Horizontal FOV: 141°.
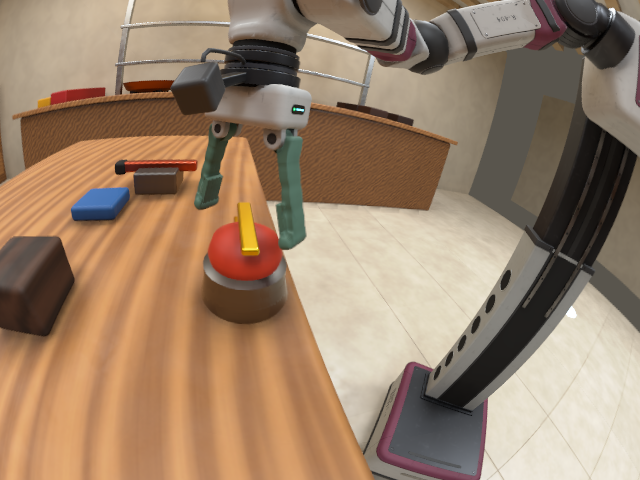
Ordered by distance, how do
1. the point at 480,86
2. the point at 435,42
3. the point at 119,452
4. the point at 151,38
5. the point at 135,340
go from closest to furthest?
1. the point at 119,452
2. the point at 135,340
3. the point at 435,42
4. the point at 151,38
5. the point at 480,86

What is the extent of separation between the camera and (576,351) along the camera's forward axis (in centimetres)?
123.4

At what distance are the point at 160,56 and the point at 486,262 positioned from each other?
4.400m

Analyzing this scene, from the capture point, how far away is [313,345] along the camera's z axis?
0.250 m

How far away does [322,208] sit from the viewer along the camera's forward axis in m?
2.594

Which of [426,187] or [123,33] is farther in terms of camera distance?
[426,187]

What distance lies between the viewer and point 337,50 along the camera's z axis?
2827mm

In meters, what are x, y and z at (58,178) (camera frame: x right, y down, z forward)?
(-0.754, -0.177, 0.461)

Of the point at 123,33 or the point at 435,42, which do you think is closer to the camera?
the point at 435,42

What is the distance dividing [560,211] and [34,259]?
0.836 meters

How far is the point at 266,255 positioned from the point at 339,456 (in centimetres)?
18.8

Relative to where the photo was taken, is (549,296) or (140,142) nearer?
(549,296)

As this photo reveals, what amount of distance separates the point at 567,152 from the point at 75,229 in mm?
984

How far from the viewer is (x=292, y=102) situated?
172 millimetres

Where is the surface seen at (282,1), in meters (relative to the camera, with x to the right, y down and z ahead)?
(-0.026, -0.168, 0.127)

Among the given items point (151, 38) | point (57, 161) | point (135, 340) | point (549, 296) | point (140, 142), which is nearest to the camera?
point (135, 340)

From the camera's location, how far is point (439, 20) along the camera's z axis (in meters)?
0.247

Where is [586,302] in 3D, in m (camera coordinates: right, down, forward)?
(3.299, 0.774, 1.929)

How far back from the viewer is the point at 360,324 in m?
1.327

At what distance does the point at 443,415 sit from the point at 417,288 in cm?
109.7

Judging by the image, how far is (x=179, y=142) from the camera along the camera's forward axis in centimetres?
92.7

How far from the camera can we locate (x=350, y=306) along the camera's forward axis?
143.8 centimetres

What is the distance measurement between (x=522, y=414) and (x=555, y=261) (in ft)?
3.609
